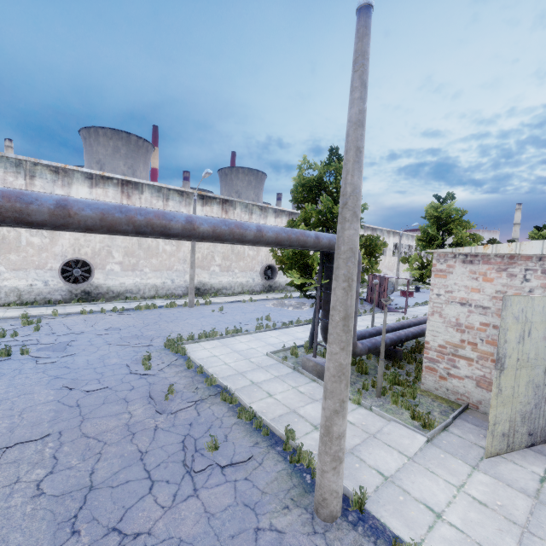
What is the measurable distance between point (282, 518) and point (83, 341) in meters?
12.2

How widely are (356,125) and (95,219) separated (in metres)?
4.77

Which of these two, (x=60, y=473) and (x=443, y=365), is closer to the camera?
(x=60, y=473)

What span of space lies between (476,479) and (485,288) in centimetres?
525

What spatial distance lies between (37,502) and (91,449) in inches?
52.6

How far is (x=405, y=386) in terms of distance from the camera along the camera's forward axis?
10.1 meters

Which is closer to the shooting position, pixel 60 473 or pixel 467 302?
pixel 60 473

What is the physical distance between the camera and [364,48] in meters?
4.32

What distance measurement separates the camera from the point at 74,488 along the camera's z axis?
5.12 m

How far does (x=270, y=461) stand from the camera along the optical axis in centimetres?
605

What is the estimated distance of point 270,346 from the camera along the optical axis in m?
13.6

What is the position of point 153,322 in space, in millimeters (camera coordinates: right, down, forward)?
(-7416, 3035, 16891)

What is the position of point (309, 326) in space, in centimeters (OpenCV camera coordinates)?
(239, 352, 1803)

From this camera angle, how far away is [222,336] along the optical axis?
14.4 meters

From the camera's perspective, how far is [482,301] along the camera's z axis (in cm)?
859

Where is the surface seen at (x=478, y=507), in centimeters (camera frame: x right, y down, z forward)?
(392, 448, 522)

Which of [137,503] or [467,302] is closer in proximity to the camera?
[137,503]

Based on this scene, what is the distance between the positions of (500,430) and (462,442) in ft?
3.44

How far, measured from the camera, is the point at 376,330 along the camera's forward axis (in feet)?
43.4

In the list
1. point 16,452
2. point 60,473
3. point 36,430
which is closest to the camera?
point 60,473

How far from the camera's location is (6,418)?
276 inches

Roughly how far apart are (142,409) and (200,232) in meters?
5.44

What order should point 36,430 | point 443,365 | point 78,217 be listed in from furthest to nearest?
point 443,365, point 36,430, point 78,217
